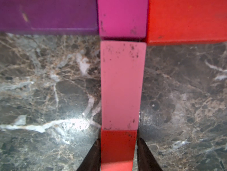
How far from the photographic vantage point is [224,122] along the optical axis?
0.300 feet

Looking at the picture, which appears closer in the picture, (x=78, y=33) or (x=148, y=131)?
(x=78, y=33)

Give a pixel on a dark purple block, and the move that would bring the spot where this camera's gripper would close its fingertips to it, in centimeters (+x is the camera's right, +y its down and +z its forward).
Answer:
(42, 16), offset (-4.6, -8.9, -3.7)

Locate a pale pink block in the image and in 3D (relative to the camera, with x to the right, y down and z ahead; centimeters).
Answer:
[122,86], at (0.6, 0.0, 6.6)

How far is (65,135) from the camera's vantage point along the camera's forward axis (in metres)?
0.094

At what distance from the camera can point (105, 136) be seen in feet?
0.254

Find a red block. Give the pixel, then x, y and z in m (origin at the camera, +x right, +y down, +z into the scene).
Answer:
(193, 20), at (0.049, -0.037, 0.057)

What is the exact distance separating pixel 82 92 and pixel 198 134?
4.91 inches

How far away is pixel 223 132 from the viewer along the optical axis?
9.5 centimetres

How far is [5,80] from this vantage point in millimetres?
81

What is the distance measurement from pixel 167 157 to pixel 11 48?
6.72 inches

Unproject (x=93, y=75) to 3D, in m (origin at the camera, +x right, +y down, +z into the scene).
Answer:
(-0.016, -0.008, 0.080)

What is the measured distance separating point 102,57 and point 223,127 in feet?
0.455

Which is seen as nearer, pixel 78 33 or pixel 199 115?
pixel 78 33

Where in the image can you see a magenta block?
[122,19]

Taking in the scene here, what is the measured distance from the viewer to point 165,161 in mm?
104

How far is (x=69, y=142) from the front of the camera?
97 mm

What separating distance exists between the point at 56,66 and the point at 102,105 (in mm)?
47

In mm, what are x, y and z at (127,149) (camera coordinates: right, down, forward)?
(12, 51, 80)

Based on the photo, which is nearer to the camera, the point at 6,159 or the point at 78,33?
the point at 78,33

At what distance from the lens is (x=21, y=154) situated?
100 millimetres
